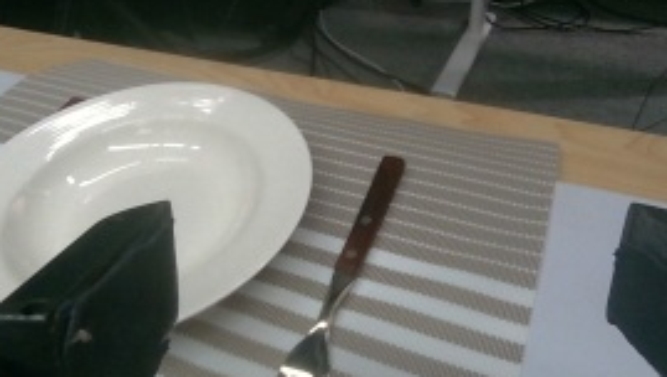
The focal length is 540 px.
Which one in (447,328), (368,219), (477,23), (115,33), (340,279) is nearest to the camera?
(447,328)

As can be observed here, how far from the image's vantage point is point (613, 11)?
5.880 feet

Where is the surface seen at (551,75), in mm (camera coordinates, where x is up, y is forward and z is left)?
(324, 1551, -629)

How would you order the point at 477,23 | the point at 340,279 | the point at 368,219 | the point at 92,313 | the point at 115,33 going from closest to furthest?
the point at 92,313, the point at 340,279, the point at 368,219, the point at 115,33, the point at 477,23

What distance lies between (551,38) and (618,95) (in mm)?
329

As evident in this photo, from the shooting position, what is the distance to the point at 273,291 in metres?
0.297

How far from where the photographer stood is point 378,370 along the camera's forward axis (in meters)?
0.259

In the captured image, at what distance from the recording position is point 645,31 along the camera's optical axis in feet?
5.542

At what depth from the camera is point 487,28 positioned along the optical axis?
67.82 inches

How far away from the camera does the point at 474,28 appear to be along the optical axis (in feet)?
5.501

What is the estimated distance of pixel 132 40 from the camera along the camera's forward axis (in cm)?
156.6

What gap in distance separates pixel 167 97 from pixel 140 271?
327 mm

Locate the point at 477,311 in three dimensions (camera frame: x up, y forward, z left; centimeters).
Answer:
(-6.4, 27.8, -7.5)

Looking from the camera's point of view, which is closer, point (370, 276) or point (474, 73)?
point (370, 276)

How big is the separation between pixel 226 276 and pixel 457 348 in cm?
12.0

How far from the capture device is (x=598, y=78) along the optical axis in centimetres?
152.9

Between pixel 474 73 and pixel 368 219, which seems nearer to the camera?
pixel 368 219

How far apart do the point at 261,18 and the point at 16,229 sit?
141.1cm

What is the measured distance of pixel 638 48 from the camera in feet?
5.330

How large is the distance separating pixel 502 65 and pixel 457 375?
1.489 m

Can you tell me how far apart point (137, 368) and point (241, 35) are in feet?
5.481

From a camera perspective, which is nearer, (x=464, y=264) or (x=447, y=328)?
(x=447, y=328)

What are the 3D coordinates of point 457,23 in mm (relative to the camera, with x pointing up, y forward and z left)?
(550, 1808, -415)
